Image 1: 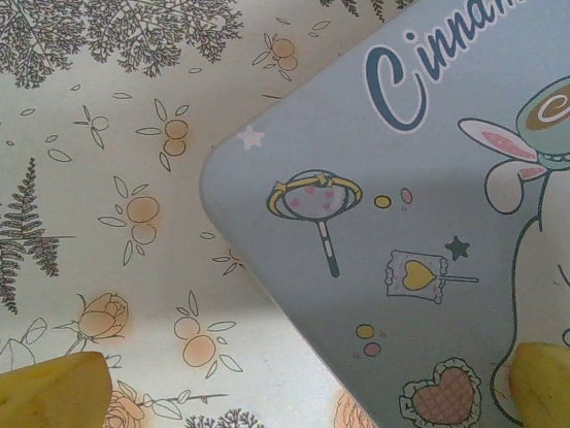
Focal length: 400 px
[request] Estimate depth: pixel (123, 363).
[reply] 15.5cm
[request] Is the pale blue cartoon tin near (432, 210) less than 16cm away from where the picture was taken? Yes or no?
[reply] yes
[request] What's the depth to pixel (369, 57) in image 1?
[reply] 9.9cm
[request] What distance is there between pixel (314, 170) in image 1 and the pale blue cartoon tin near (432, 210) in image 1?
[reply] 2.9cm
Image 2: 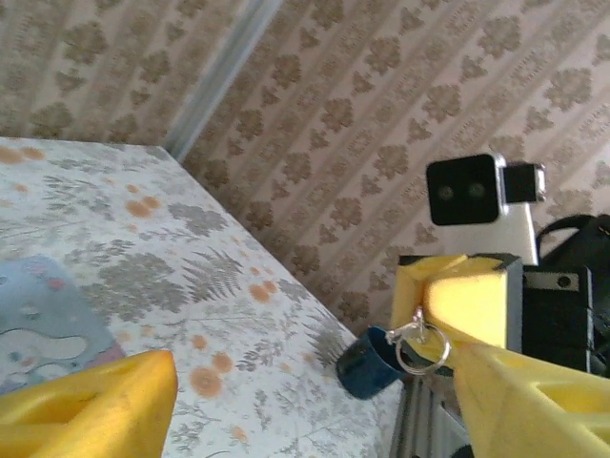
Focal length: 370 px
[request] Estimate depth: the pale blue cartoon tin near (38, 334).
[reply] 27.3cm
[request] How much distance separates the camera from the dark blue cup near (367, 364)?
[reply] 55.8cm
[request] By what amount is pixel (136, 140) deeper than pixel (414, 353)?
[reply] 59.0cm
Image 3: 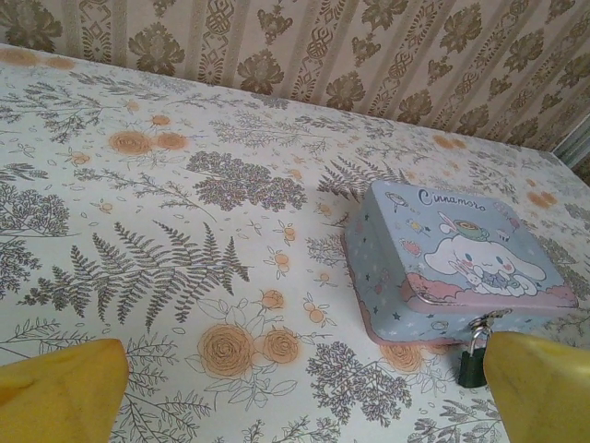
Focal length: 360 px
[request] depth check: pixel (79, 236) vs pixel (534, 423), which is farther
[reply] pixel (79, 236)
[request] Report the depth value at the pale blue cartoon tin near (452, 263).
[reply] 28.6cm
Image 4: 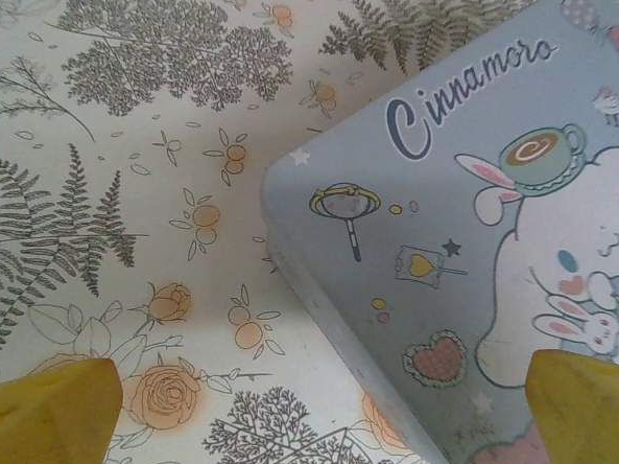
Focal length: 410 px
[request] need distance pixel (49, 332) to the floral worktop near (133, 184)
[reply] 7.6cm
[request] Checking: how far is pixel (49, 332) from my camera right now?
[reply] 17.9cm
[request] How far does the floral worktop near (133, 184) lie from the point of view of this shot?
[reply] 20.2cm
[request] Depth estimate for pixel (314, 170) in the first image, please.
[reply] 9.4cm
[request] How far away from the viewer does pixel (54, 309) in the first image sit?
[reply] 15.7cm
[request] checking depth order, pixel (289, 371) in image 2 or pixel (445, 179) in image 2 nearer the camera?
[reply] pixel (445, 179) in image 2
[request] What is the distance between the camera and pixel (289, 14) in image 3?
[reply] 47.3cm
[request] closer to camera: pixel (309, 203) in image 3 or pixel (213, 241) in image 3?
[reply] pixel (213, 241) in image 3
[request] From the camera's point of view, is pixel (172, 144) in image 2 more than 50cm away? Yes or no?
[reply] yes
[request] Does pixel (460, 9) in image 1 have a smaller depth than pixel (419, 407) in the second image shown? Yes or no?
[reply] yes
